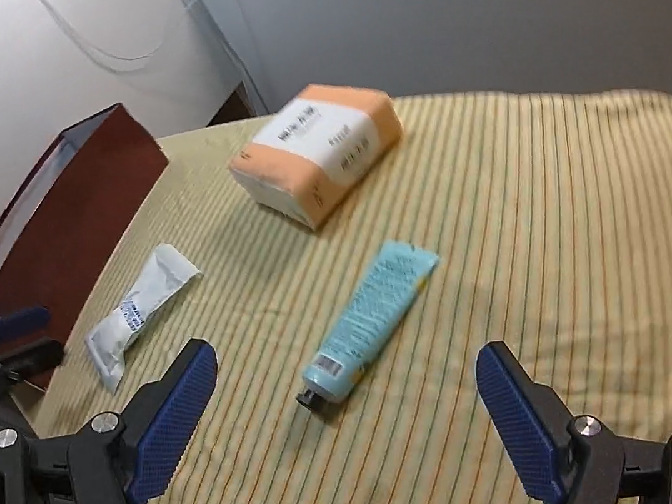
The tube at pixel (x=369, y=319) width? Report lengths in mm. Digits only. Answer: 30
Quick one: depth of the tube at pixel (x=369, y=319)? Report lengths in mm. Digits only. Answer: 203
